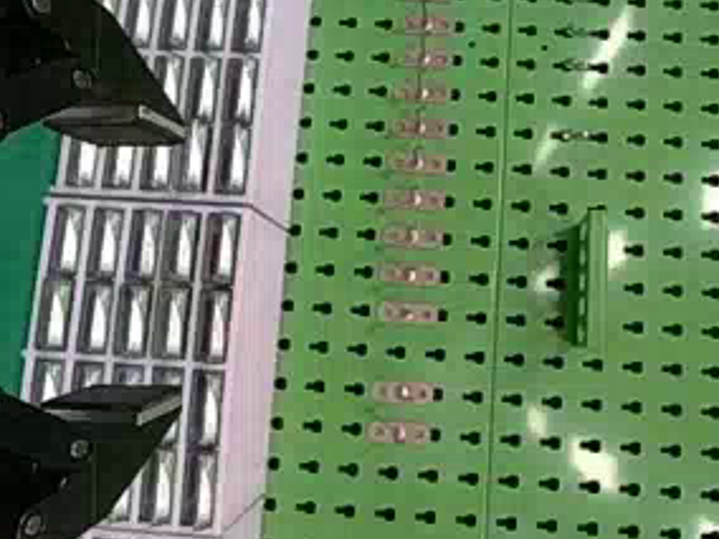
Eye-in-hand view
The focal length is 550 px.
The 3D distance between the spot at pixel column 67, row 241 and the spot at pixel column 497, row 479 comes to 559 millimeters.
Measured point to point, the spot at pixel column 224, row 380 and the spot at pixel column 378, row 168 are 347 millimeters apart.
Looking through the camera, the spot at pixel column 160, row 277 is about 578 millimeters away.
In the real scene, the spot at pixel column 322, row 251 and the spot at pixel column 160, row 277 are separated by 216 millimeters, point to point.
